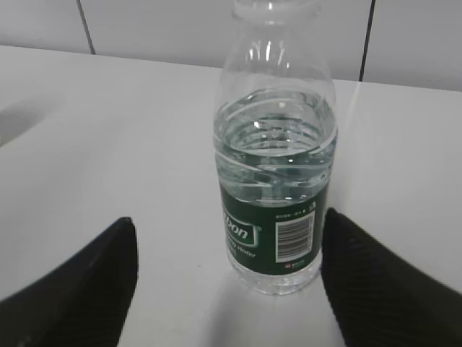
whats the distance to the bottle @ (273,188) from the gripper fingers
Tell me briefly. Roughly 0.043 m.
